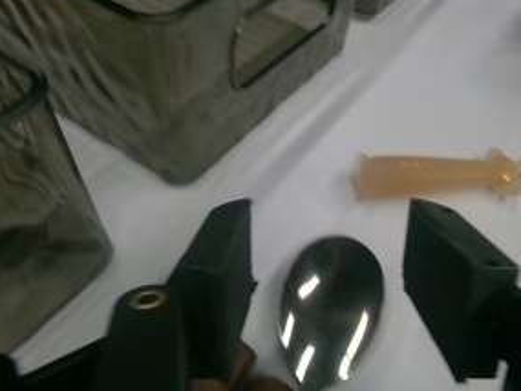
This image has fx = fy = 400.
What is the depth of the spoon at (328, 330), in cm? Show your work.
Actual size: about 3.1 cm
Opposite edges: (280, 318), (369, 341)
Apparent size = sqrt((369 - 280)^2 + (341 - 318)^2) = 92 px
Distance from the camera = focal length * actual size / apparent size = 400 * 3.1 / 92 = 13.5 cm
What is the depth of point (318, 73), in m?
0.23
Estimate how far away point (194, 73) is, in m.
0.14
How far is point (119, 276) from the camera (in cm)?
14.7
